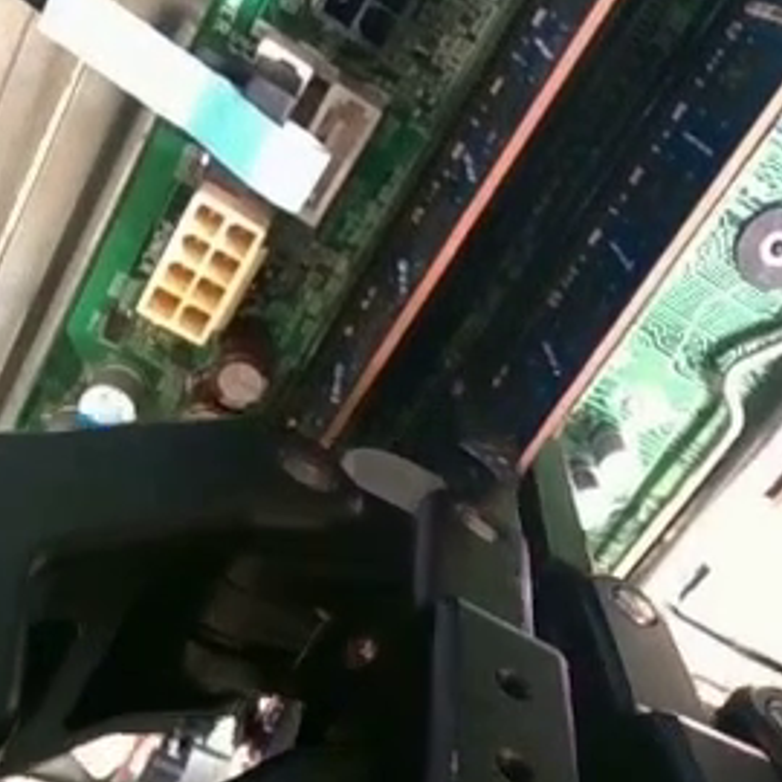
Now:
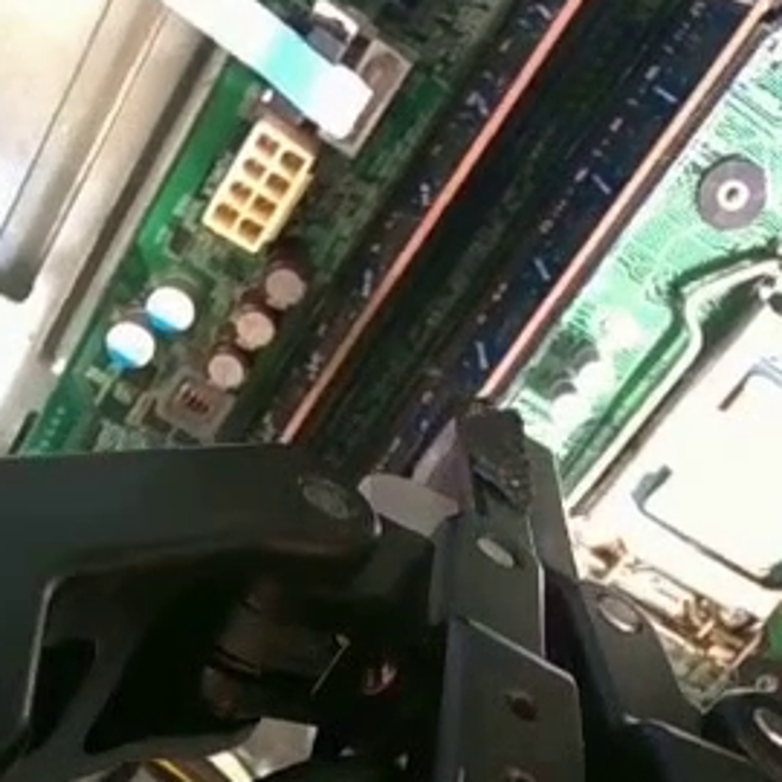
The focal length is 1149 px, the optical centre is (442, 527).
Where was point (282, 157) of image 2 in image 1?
[228, 232]
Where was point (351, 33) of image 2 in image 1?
[305, 78]
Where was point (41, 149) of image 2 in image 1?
out of view
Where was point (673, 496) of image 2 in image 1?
[712, 595]
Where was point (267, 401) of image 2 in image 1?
hidden
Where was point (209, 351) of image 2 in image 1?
hidden
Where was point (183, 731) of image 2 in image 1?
on the gripper
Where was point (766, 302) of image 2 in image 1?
out of view
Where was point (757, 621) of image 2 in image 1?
out of view
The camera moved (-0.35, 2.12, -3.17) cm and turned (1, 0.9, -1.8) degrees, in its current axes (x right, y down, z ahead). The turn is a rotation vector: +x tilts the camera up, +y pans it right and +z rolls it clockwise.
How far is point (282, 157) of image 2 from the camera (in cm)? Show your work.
Same point in image 1: (228, 232)
Lens distortion: small
Corrected for the turn = (228, 232) rotated by (-1, -0.9, 1.8) degrees = (219, 246)
Parallax in y = 246 - 157 = 89 px
Pixels from centre = 246 - 527 = -281 px
Depth = (focal length * move down - pixels from centre * move ahead) / parallax = (1149 * 2.12 - (-281) * (-3.17)) / 89 = (2435.88 - 890.77) / 89 = 1545.11 / 89 = 17.4 cm
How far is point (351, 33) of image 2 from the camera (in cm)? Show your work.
Same point in image 1: (305, 78)
Lens distortion: small
Corrected for the turn = (305, 78) rotated by (-1, -0.9, 1.8) degrees = (301, 96)
Parallax in y = 96 - 33 = 63 px
Pixels from centre = 96 - 527 = -431 px
Depth = (focal length * move down - pixels from centre * move ahead) / parallax = (1149 * 2.12 - (-431) * (-3.17)) / 63 = (2435.88 - 1366.27) / 63 = 1069.61 / 63 = 17.0 cm
